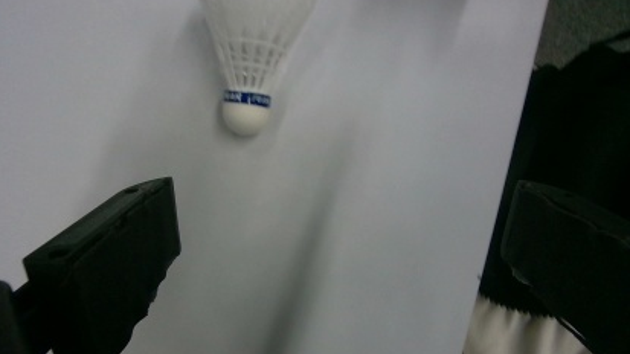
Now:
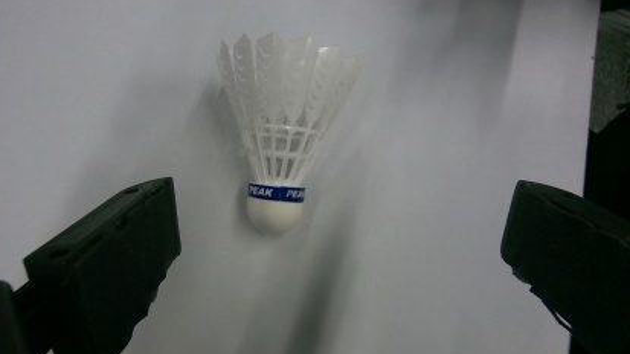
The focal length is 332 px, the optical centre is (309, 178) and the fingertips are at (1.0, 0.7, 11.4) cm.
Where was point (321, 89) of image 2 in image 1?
[279, 7]
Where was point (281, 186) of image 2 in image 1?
[249, 92]
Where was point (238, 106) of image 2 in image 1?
[211, 23]
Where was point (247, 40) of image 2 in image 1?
out of view
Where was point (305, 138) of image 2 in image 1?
[267, 50]
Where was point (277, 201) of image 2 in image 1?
[247, 105]
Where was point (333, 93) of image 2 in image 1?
[290, 12]
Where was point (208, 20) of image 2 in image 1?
out of view
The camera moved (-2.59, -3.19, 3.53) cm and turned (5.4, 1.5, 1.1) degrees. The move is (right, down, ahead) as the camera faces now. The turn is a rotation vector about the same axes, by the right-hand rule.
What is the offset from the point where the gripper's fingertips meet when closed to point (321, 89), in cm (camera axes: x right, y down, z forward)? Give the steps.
Same point in image 1: (279, 7)
Lens distortion: small
Corrected for the turn = (279, 7) rotated by (-5.4, -1.5, -1.1) degrees = (269, 45)
Disparity in x = 269 - 321 = -52 px
Pixels from centre = 269 - 309 = -40 px
Depth = (focal length · move right - pixels from centre · move ahead) / disparity = (332 · (-2.59) - (-40) · 3.53) / (-52) = (-859.88 - (-141.2)) / (-52) = -718.68 / (-52) = 13.8 cm
Right of the camera = (x - centre x) · depth / focal length = (321 - 309) · 13.8 / 332 = 0.5 cm
Down from the camera = (y - centre y) · depth / focal length = (89 - 178) · 13.8 / 332 = -3.7 cm
From the fingertips = (right, down, depth) - fingertips = (0.5, -3.7, 13.8) - (1.0, 0.7, 11.4) = (-0.5, -4.4, 2.4) cm
Between the fingers? no
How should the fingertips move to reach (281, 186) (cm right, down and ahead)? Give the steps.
Same point in image 1: (249, 92)
Lens distortion: small
Corrected for the turn = (249, 92) rotated by (-5.4, -1.5, -1.1) degrees = (240, 126)
Disparity in y = 126 - 186 = -60 px
Pixels from centre = 126 - 178 = -52 px
Depth = (focal length · move down - pixels from centre · move ahead) / disparity = (332 · (-3.19) - (-52) · 3.53) / (-60) = (-1059.08 - (-183.56)) / (-60) = -875.52 / (-60) = 14.6 cm
Right of the camera = (x - centre x) · depth / focal length = (281 - 309) · 14.6 / 332 = -1.2 cm
Down from the camera = (y - centre y) · depth / focal length = (186 - 178) · 14.6 / 332 = 0.4 cm
From the fingertips = (right, down, depth) - fingertips = (-1.2, 0.4, 14.6) - (1.0, 0.7, 11.4) = (-2.2, -0.3, 3.2) cm
Between the fingers? no
